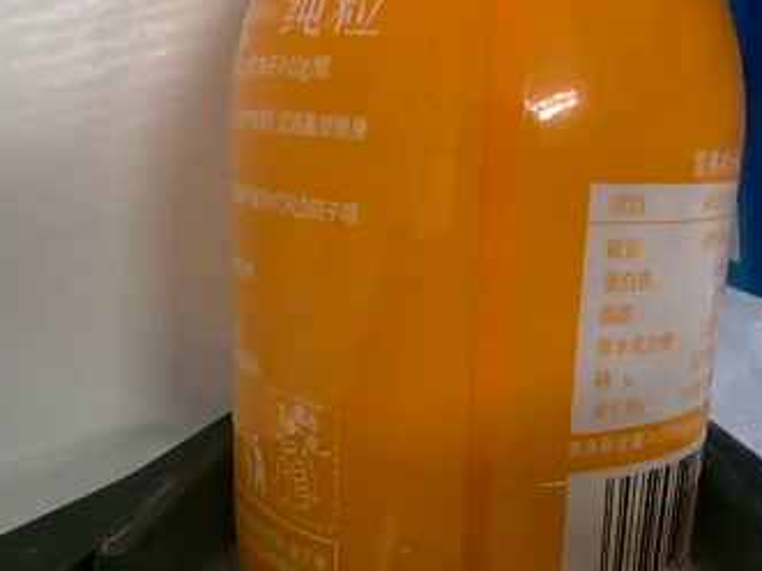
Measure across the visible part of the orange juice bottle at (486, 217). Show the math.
Real span ≈ 5.7 cm
Opposite edges: (233, 217), (735, 217)
Span in the image = 735 - 233 = 502 px
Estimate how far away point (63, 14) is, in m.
0.110
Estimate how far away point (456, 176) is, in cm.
8.7
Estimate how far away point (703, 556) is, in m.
0.115
